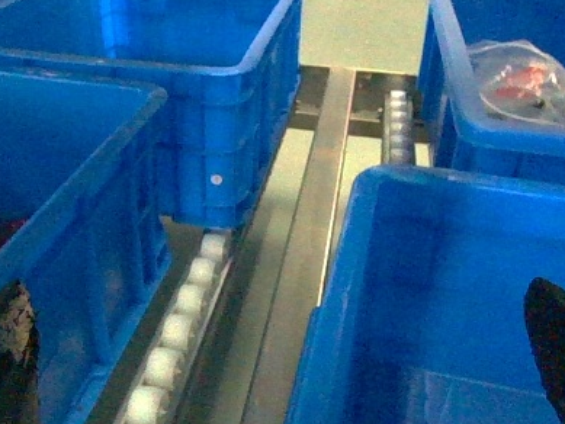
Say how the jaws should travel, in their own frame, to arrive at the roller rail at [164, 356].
5.6 cm left, then 28.0 cm down, then 24.2 cm forward

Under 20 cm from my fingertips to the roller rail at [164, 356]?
No

